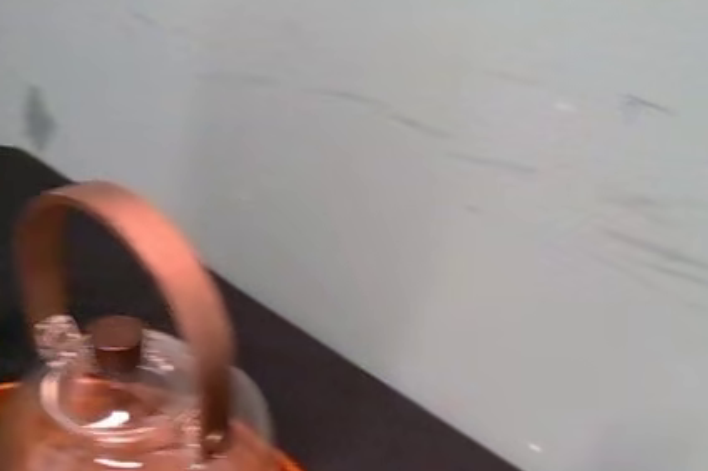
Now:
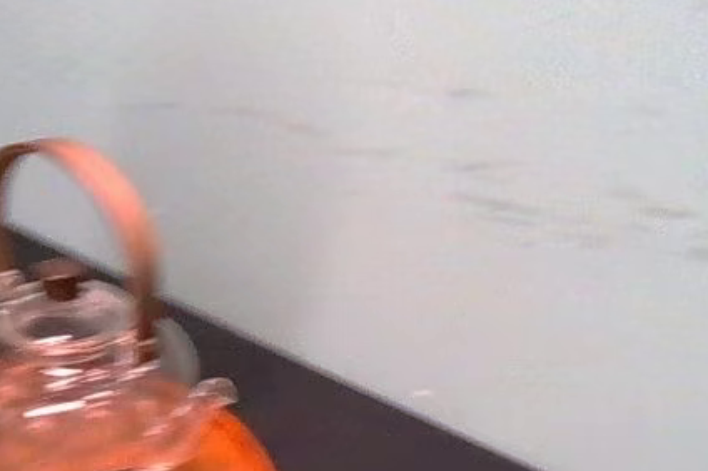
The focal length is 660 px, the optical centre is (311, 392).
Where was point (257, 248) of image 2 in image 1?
[351, 256]
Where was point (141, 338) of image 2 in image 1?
[207, 429]
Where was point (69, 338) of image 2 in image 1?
[127, 419]
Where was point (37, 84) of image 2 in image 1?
[110, 39]
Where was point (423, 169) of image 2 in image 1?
[569, 194]
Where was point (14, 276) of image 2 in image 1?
[68, 324]
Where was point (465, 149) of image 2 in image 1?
[631, 177]
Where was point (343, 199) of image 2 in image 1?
[460, 216]
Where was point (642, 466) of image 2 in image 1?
out of view
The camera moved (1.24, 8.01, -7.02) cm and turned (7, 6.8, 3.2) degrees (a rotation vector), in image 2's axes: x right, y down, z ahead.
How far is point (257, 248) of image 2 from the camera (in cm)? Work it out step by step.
Same point in image 1: (351, 256)
Lens distortion: small
Without the rotation = (351, 256) rotated by (-7, -6.8, -3.2) degrees = (267, 339)
Parallax in y = 339 - 248 = 91 px
Pixels from centre = 339 - 392 = -53 px
Depth = (focal length * move down - pixels from centre * move ahead) / parallax = (660 * 8.01 - (-53) * (-7.02)) / 91 = (5286.6 - 372.06) / 91 = 4914.54 / 91 = 54.0 cm
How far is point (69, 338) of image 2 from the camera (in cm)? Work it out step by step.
Same point in image 1: (127, 419)
Lens distortion: small
Without the rotation = (127, 419) rotated by (-7, -6.8, -3.2) degrees = (40, 517)
Parallax in y = 517 - 338 = 179 px
Pixels from centre = 517 - 392 = 125 px
Depth = (focal length * move down - pixels from centre * move ahead) / parallax = (660 * 8.01 - 125 * (-7.02)) / 179 = (5286.6 - (-877.5)) / 179 = 6164.1 / 179 = 34.4 cm
